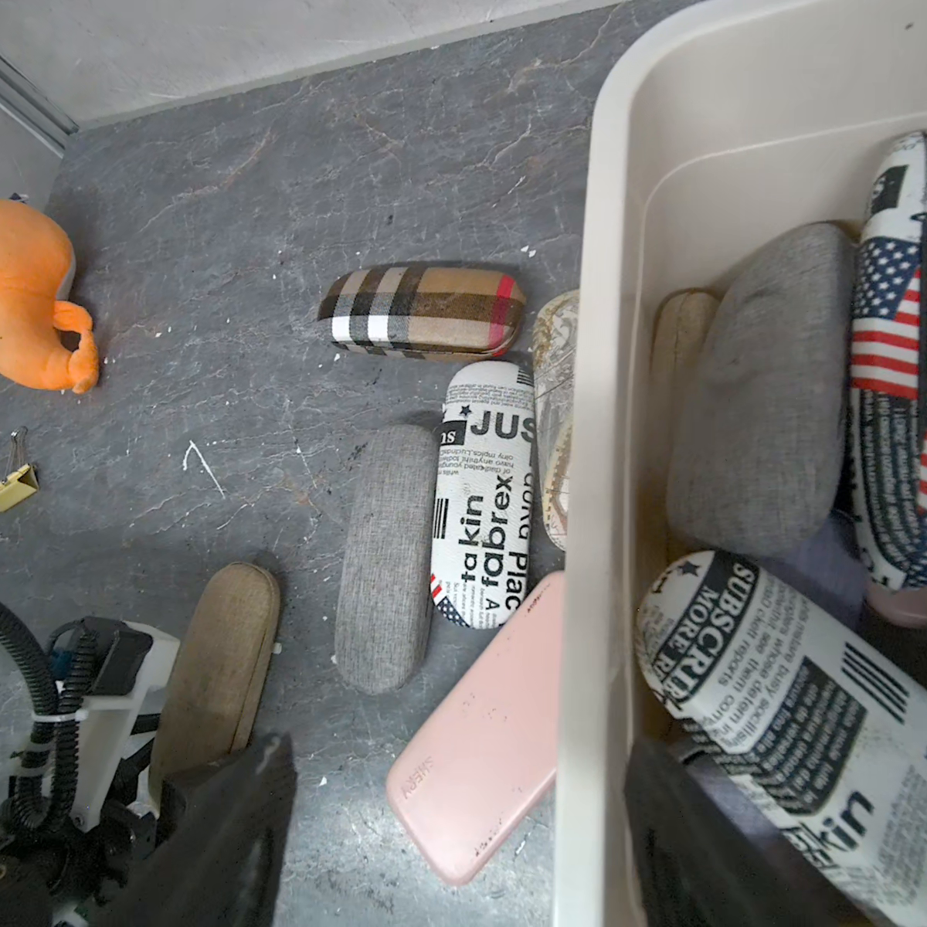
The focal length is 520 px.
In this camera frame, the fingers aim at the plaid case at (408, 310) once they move up.
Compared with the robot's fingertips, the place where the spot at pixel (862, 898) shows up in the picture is lower.
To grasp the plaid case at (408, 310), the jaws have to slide left.
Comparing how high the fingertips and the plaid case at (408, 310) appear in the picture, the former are lower.
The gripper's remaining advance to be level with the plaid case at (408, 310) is 309 mm.
